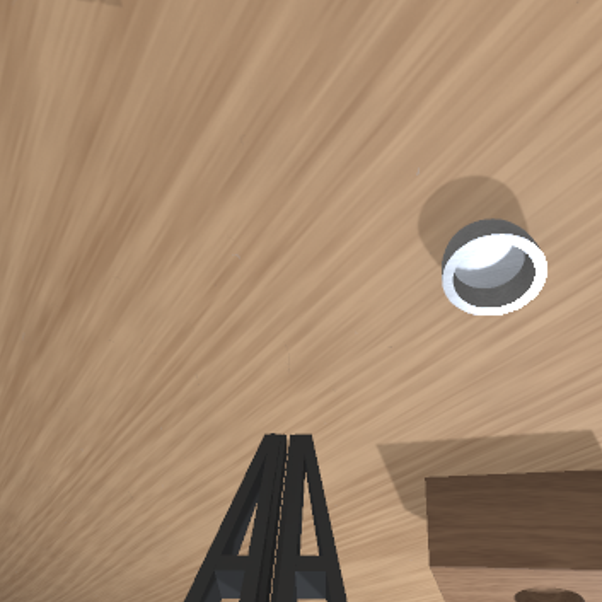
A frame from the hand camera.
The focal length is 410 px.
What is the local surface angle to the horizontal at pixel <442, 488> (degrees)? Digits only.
90
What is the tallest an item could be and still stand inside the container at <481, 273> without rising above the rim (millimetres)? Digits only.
11
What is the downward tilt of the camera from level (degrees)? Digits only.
50
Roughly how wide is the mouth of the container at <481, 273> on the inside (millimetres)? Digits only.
27
